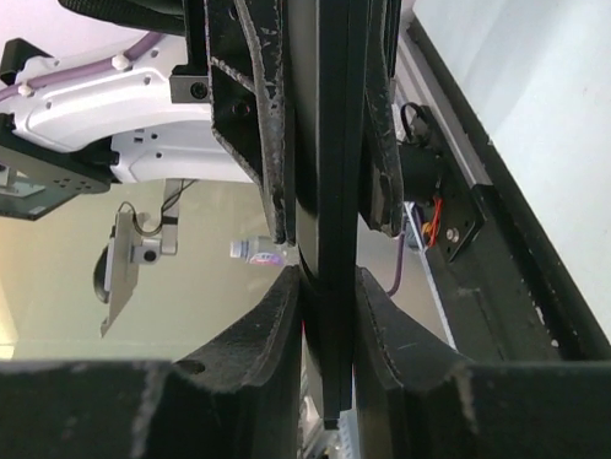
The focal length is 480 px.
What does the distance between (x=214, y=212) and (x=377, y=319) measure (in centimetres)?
109.2

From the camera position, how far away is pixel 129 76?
0.319m

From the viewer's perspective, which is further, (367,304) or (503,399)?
(367,304)

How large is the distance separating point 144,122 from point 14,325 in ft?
4.977

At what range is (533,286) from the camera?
1.258 ft

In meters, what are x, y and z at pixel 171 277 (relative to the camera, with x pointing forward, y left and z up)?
(1.291, 0.352, -0.127)

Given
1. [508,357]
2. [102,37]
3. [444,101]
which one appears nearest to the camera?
[508,357]

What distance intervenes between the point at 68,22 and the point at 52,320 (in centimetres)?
117.4

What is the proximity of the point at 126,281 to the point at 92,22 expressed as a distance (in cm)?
43.4

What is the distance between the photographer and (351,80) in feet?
0.276

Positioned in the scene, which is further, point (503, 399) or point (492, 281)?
point (492, 281)

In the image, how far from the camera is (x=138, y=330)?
4.616ft

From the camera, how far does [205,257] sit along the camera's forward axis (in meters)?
1.254

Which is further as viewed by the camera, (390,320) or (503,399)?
(390,320)

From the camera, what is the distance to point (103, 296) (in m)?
0.761

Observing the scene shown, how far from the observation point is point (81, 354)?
5.244 feet

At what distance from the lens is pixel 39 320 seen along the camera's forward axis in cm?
157.5

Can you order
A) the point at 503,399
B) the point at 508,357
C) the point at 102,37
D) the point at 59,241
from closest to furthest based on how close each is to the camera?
the point at 503,399
the point at 508,357
the point at 102,37
the point at 59,241

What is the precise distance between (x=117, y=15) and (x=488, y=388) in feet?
0.806

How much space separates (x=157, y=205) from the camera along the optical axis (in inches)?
38.39

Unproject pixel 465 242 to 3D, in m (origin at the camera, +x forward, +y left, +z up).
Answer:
(0.464, -0.158, -0.013)

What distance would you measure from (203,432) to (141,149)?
0.427 metres

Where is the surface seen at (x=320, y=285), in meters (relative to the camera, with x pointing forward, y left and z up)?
(0.111, -0.004, -0.013)
